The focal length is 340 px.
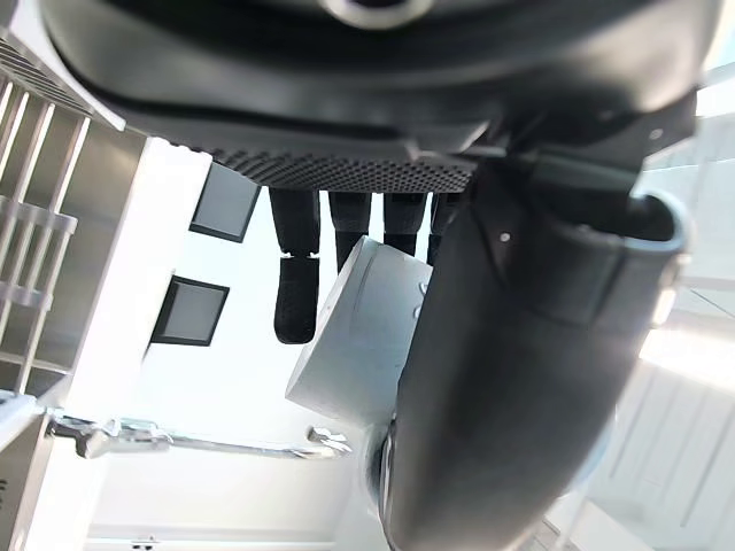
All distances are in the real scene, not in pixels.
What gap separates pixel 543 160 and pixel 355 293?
0.226 ft

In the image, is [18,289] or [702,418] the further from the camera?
[702,418]

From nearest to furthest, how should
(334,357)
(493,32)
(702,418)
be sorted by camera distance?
(493,32), (334,357), (702,418)

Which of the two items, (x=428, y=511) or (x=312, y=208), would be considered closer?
(x=428, y=511)

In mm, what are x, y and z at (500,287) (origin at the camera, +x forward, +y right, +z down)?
(48, 16, -1)

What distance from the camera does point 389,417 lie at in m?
0.106

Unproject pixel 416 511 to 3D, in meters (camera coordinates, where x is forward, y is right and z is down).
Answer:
(0.070, 0.007, 0.045)

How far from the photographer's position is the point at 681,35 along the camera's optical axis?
0.114 ft

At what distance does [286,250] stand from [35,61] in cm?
23.6

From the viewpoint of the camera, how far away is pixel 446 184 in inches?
3.42

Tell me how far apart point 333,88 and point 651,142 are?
41 millimetres

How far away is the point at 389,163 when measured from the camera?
0.078 m

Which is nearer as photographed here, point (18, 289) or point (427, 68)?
point (427, 68)

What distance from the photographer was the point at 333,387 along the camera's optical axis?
107 mm

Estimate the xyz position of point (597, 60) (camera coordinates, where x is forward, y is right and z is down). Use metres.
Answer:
(0.036, 0.023, -0.025)

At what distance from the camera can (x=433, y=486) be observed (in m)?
0.064

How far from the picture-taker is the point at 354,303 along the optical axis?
105 millimetres

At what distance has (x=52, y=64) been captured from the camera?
0.216 m

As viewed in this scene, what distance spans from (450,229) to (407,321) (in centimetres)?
5.5

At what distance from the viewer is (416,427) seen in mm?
65

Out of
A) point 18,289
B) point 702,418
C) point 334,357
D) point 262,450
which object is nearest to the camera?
point 334,357

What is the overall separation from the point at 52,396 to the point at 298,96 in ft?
2.036

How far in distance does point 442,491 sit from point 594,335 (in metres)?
0.039
